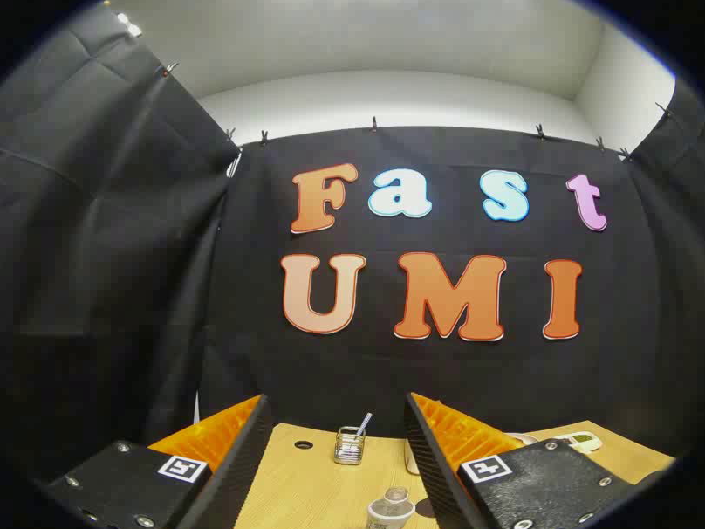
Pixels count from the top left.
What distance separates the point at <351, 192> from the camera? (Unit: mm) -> around 1062 mm
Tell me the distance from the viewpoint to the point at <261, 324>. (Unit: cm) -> around 94.1 cm
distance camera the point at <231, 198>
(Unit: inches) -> around 45.3 in
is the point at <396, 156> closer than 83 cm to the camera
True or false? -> false
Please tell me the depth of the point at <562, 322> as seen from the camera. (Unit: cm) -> around 74.6 cm
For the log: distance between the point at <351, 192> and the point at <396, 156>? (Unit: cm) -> around 27.3 cm
